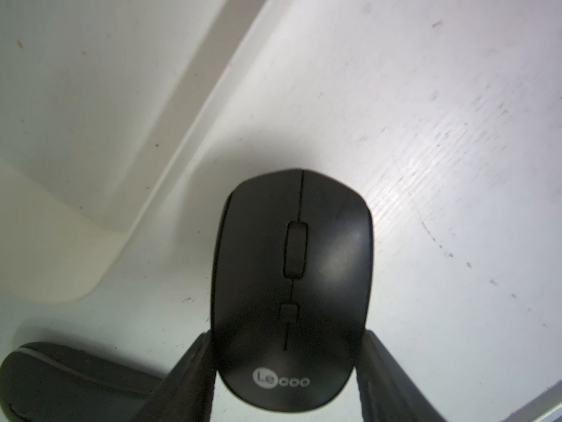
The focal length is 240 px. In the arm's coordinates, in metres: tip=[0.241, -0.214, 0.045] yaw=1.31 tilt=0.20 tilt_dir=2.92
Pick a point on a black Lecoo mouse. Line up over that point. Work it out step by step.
Black Lecoo mouse: at (293, 285)
Going straight down, the gripper lands at: (290, 341)
Error right in the image ≈ 0.002 m
Error up in the image ≈ 0.025 m
Image right, in the arm's axes = (cos(yaw), sin(yaw)) = (cos(1.31), sin(1.31)) = (0.258, 0.966)
Image up, in the arm's axes = (-sin(yaw), cos(yaw)) = (-0.966, 0.258)
Move = error right · image right + error up · image up = 0.002 · (0.258, 0.966) + 0.025 · (-0.966, 0.258) = (-0.024, 0.008) m
Target = tip + move = (0.241, -0.214) + (-0.024, 0.008) = (0.217, -0.206) m
Length of the move = √((-0.024)² + 0.008²) = 0.025 m
Lined up to begin with (within 0.02 m)? 0.025 ≥ 0.02, so no
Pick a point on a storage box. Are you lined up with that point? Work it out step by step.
Storage box: at (39, 256)
Going straight down, the gripper lands at: (290, 341)
Error right in the image ≈ -0.134 m
Error up in the image ≈ 0.018 m
Image right, in the arm's axes = (cos(yaw), sin(yaw)) = (cos(1.31), sin(1.31)) = (0.258, 0.966)
Image up, in the arm's axes = (-sin(yaw), cos(yaw)) = (-0.966, 0.258)
Move = error right · image right + error up · image up = -0.134 · (0.258, 0.966) + 0.018 · (-0.966, 0.258) = (-0.052, -0.125) m
Target = tip + move = (0.241, -0.214) + (-0.052, -0.125) = (0.189, -0.339) m
Length of the move = √((-0.052)² + (-0.125)²) = 0.135 m
Lined up (within 0.02 m)? 0.135 ≥ 0.02, so no
